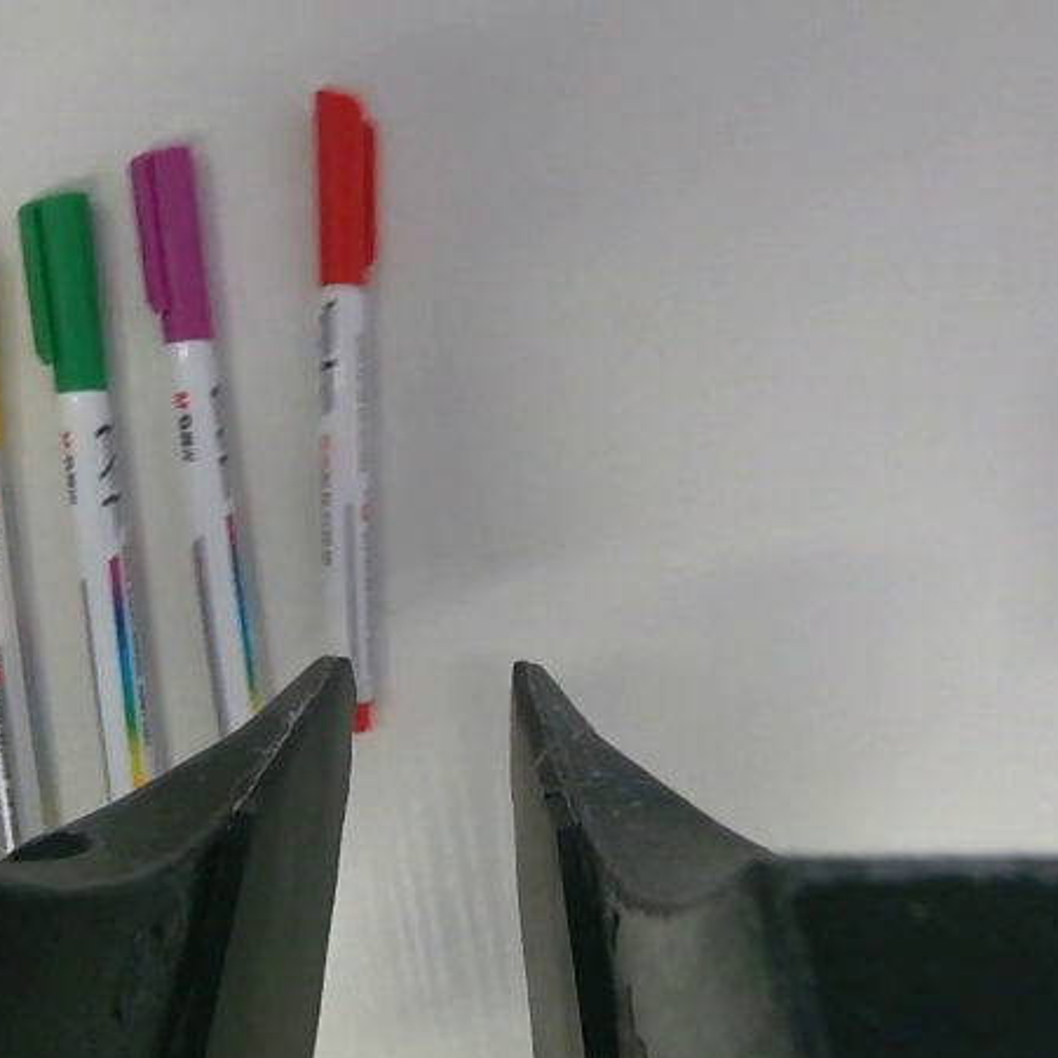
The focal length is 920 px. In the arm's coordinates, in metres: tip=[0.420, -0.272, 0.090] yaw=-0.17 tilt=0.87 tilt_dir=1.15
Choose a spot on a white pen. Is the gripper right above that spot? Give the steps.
White pen: at (167, 205)
Spot straight below the gripper: (393, 639)
Error right in the picture ~ -0.050 m
Error up in the picture ~ 0.094 m
Picture right, in the arm's axes = (cos(yaw), sin(yaw)) = (cos(-0.17), sin(-0.17)) = (0.986, -0.169)
Picture up, in the arm's axes = (-sin(yaw), cos(yaw)) = (0.169, 0.986)
Move = error right * picture right + error up * picture up = -0.050 * (0.986, -0.169) + 0.094 * (0.169, 0.986) = (-0.033, 0.101) m
New position = tip + move = (0.420, -0.272) + (-0.033, 0.101) = (0.387, -0.171) m
Distance to move = sqrt((-0.033)**2 + 0.101**2) = 0.106 m
Lined up (within 0.02 m)? 0.106 >= 0.02, so no
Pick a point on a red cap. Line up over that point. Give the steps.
Red cap: at (343, 130)
Spot straight below the gripper: (393, 639)
Error right in the picture ~ -0.013 m
Error up in the picture ~ 0.112 m
Picture right, in the arm's axes = (cos(yaw), sin(yaw)) = (cos(-0.17), sin(-0.17)) = (0.986, -0.169)
Picture up, in the arm's axes = (-sin(yaw), cos(yaw)) = (0.169, 0.986)
Move = error right * picture right + error up * picture up = -0.013 * (0.986, -0.169) + 0.112 * (0.169, 0.986) = (0.006, 0.113) m
New position = tip + move = (0.420, -0.272) + (0.006, 0.113) = (0.426, -0.159) m
Distance to move = sqrt(0.006**2 + 0.113**2) = 0.113 m
Already lined up (within 0.02 m)? 0.113 >= 0.02, so no
